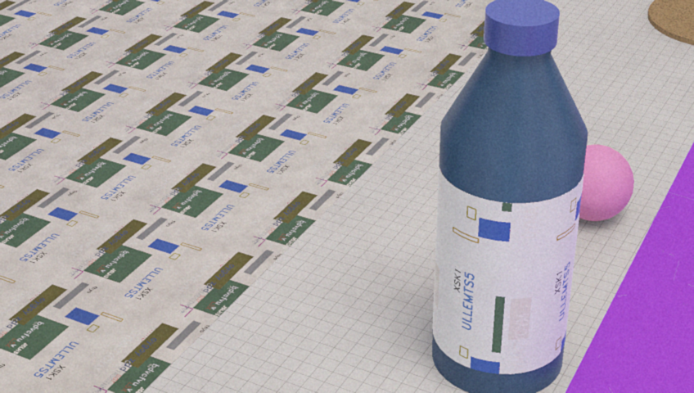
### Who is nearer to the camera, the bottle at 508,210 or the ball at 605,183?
The closer one is the bottle.

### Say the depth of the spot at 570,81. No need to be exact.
Its depth is about 33 inches.

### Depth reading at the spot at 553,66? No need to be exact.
The spot at 553,66 sits about 19 inches away.

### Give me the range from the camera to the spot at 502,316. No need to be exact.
21 inches, roughly.

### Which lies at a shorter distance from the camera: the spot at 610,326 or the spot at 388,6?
The spot at 610,326 is in front.

